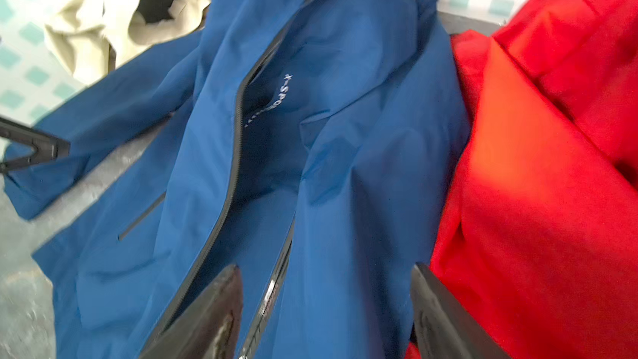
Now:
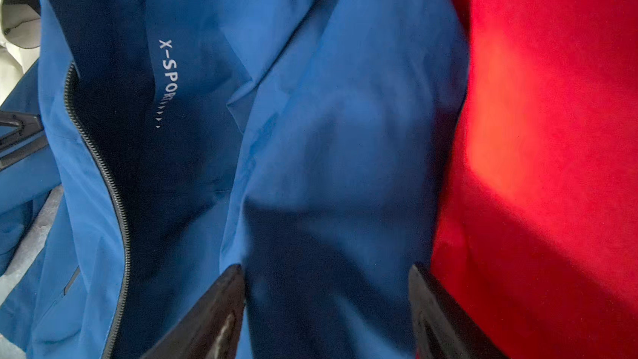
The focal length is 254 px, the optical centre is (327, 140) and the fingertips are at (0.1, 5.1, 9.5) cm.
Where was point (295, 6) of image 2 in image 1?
[377, 79]
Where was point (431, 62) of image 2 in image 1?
[450, 126]
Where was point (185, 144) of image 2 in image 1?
[258, 142]
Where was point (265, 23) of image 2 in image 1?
[354, 83]
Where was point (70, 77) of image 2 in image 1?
[245, 85]
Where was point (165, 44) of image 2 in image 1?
[287, 77]
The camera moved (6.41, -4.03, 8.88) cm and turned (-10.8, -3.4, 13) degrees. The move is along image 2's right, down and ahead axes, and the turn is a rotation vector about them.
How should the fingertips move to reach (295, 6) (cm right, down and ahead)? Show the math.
In image 1: (377, 79)
Lens distortion: small
Without the rotation = (377, 79) rotated by (10.8, 3.4, -13) degrees = (375, 12)
Shift in x = 375 - 295 = 80 px
Pixels from centre = 375 - 327 = 48 px
Depth = (focal length * move right - pixels from centre * move ahead) / shift = (254 * 6.41 - 48 * 8.88) / 80 = (1628.14 - 426.24) / 80 = 1201.9 / 80 = 15.0 cm
Right of the camera ~ -1.9 cm
Down from the camera ~ -7.3 cm
Offset = (right, down, depth) - fingertips = (-1.9, -7.3, 15.0) - (0.1, 5.1, 9.5) = (-2.0, -12.4, 5.5) cm
Is that point where the fingertips would close? no
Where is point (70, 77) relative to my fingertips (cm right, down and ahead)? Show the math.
In image 1: (245, 85)
Lens distortion: small
Without the rotation = (245, 85) rotated by (10.8, 3.4, -13) degrees = (241, 54)
Shift in x = 241 - 70 = 171 px
Pixels from centre = 241 - 327 = -86 px
Depth = (focal length * move right - pixels from centre * move ahead) / shift = (254 * 6.41 - (-86) * 8.88) / 171 = (1628.14 - (-763.68)) / 171 = 2391.82 / 171 = 14.0 cm
Right of the camera ~ -14.2 cm
Down from the camera ~ -3.2 cm
Offset = (right, down, depth) - fingertips = (-14.2, -3.2, 14.0) - (0.1, 5.1, 9.5) = (-14.3, -8.3, 4.5) cm
Is that point where the fingertips would close? no
